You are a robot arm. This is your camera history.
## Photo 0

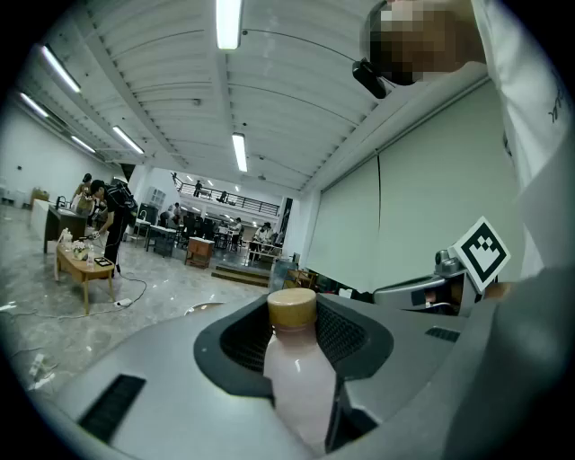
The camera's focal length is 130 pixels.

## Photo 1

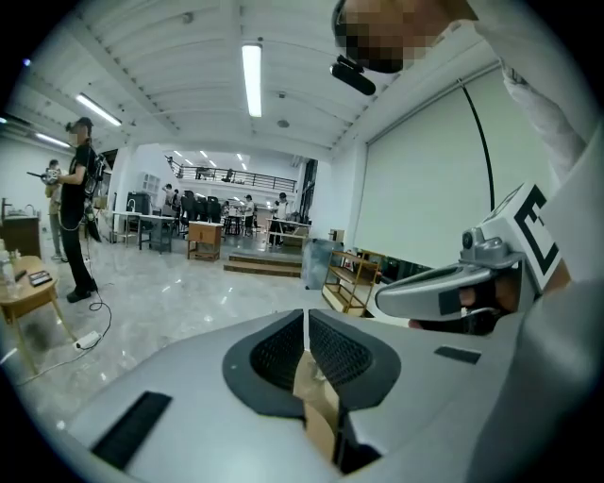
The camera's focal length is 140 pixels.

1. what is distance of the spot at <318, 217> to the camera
About 11.5 feet.
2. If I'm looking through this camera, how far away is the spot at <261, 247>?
About 11.6 feet.
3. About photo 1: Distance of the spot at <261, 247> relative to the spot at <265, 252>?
About 1.5 feet.
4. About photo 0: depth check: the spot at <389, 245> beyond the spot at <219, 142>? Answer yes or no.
No.
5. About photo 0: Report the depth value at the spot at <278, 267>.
About 9.1 feet.
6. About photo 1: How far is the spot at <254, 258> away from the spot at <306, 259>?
About 3.6 feet.
